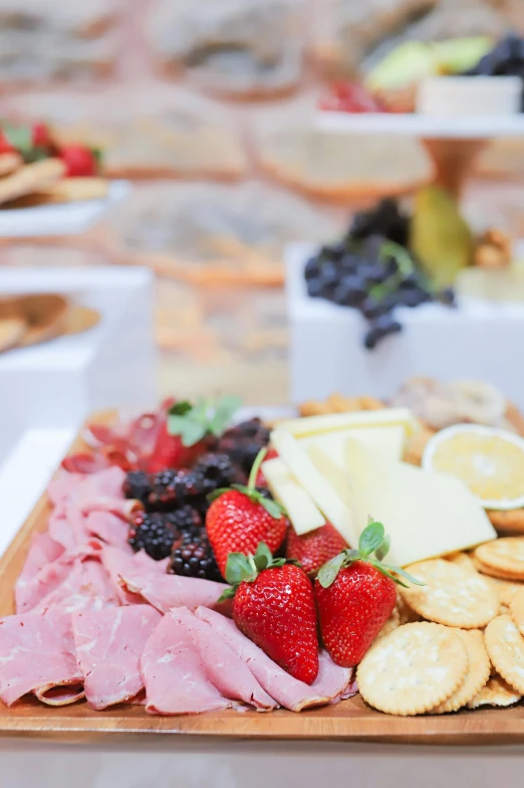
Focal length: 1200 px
<question>how wide is the red strawberry near (356, 596), more than 2cm?</question>
<answer>Yes.</answer>
<question>Whats the length of the red strawberry near (356, 596)
(Unit: centimetres)</question>
<answer>6.5cm.</answer>
<question>open gripper how much for the round cracker near (413, 668) in centimetres?</question>
<answer>4.9cm.</answer>
